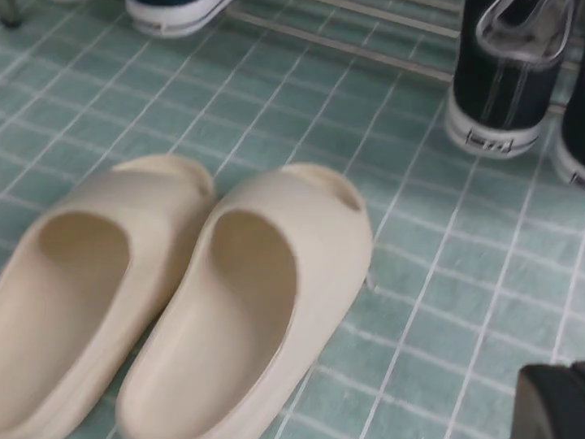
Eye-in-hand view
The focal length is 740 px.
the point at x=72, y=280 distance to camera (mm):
508
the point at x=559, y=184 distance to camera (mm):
613
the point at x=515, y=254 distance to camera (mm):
563
